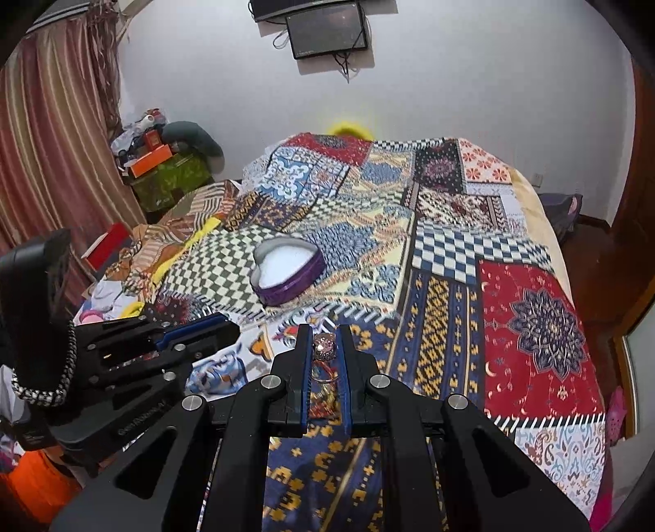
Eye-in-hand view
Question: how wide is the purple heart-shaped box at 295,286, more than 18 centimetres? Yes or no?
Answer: no

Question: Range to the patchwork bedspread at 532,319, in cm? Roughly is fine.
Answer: approx. 19 centimetres

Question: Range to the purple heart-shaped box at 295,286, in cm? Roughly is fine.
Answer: approx. 31 centimetres

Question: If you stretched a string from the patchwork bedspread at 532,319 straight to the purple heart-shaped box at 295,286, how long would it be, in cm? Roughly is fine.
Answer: approx. 28 centimetres

